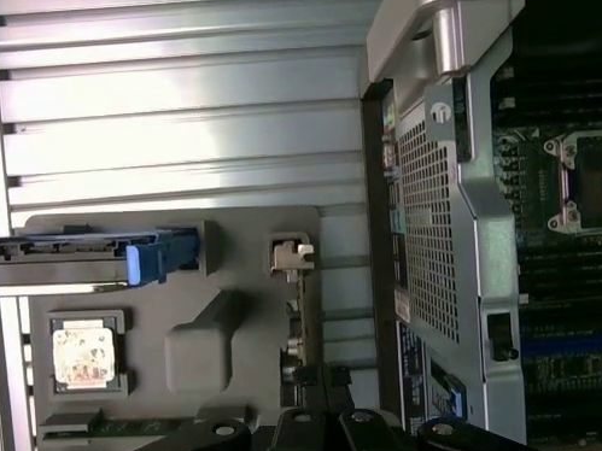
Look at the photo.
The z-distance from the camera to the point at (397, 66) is 27.7 centimetres.
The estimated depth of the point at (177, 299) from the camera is 35.3 centimetres.
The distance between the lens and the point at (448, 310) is 23.4 centimetres.
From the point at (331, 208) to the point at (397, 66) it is 11.9 centimetres.
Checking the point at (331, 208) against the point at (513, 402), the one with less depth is the point at (513, 402).
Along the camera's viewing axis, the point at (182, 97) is 35.6 centimetres out.
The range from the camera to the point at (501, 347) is 19.3 centimetres.
